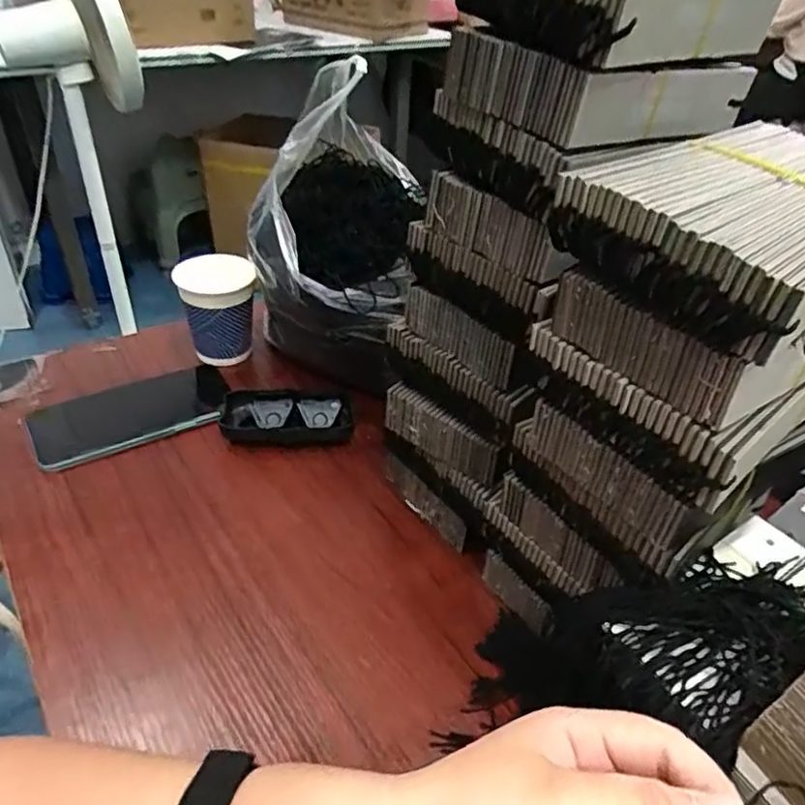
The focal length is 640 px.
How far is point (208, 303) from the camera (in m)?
0.569
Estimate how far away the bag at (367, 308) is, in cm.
56.3
